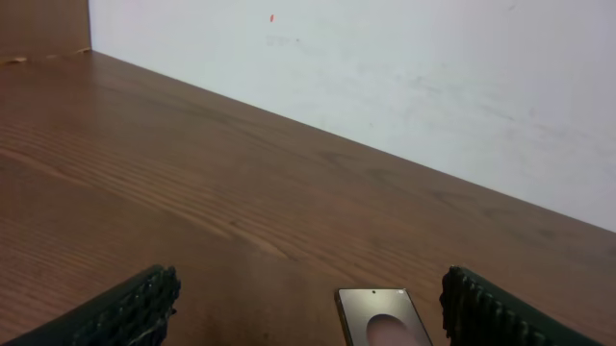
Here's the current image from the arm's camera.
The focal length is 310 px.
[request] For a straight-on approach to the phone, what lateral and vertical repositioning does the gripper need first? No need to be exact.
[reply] 2in right / 7in down
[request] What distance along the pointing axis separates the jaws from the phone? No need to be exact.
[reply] 5in
